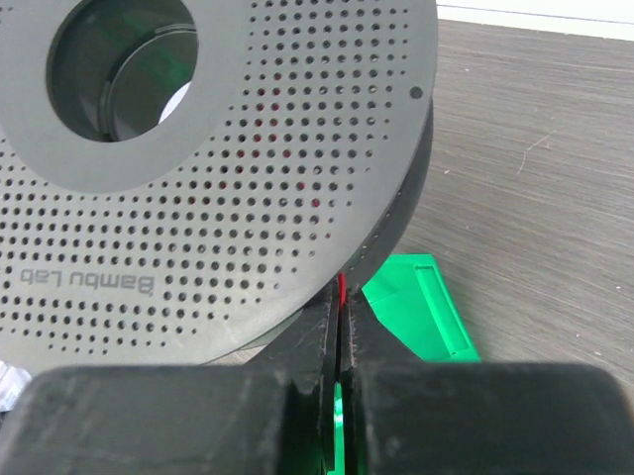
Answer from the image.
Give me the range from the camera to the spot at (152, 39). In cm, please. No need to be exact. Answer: 17cm
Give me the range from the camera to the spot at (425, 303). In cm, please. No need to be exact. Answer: 43cm
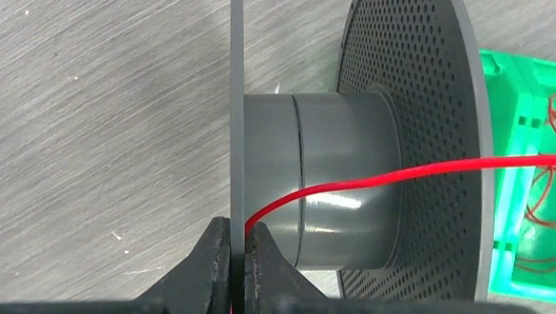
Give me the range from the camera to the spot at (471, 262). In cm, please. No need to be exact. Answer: 13cm
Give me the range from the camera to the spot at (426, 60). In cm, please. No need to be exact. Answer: 16cm
